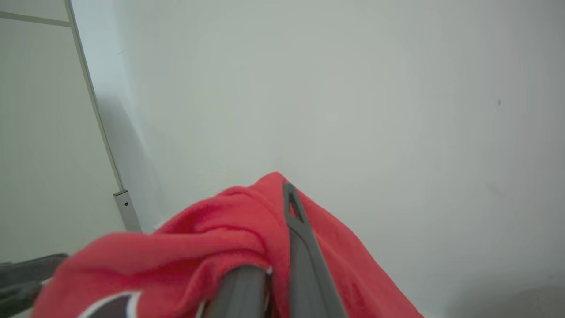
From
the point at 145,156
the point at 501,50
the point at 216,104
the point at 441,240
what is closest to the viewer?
the point at 501,50

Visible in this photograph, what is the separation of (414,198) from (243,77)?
504mm

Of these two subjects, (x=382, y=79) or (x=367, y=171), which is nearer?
(x=382, y=79)

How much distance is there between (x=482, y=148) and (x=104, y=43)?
1171 mm

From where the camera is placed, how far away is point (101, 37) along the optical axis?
0.755 meters

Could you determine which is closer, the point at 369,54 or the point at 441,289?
the point at 369,54

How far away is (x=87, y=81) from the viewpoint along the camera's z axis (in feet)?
2.005

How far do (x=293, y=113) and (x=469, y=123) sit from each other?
0.352 meters

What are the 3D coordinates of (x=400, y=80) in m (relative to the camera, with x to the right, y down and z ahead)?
(0.224, -0.184, 0.405)

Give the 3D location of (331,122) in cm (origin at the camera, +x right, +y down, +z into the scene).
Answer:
(11.3, -12.5, 49.5)

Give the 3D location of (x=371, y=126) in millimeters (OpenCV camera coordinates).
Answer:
(190, -107, 459)

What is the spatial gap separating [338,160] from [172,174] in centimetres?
66.7

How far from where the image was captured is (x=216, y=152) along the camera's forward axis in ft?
2.292

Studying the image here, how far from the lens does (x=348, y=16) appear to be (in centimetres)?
40.4

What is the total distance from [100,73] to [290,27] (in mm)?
791

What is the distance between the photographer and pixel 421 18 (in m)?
0.357

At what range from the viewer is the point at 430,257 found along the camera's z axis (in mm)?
500

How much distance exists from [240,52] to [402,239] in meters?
0.610

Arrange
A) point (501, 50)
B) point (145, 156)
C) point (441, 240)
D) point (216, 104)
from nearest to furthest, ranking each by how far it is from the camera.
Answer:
point (501, 50)
point (441, 240)
point (216, 104)
point (145, 156)

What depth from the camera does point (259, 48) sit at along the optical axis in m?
0.511

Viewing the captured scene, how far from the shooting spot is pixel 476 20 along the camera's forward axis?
32.5cm

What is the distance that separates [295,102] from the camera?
1.698 ft
